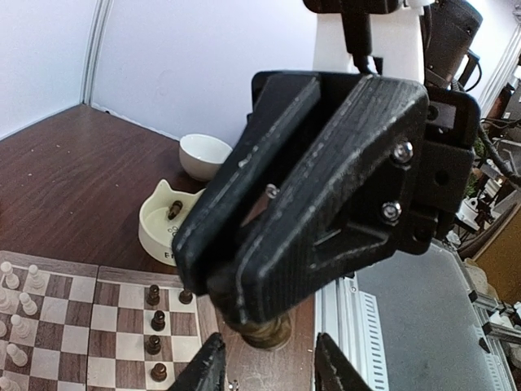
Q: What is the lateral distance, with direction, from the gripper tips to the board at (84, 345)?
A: Left: 18.3 centimetres.
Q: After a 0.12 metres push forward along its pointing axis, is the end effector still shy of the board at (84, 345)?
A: No.
